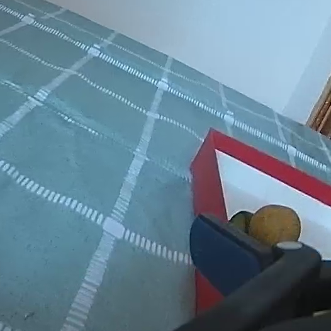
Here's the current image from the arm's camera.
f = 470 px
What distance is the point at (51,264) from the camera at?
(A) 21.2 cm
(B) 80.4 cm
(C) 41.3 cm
A
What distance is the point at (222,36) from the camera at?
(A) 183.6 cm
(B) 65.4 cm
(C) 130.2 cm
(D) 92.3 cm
D
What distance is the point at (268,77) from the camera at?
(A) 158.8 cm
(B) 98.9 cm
B
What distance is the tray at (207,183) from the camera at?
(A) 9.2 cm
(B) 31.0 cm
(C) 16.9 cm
B
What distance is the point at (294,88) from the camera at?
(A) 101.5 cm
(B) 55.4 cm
A
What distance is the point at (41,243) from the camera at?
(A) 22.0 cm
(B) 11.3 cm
A
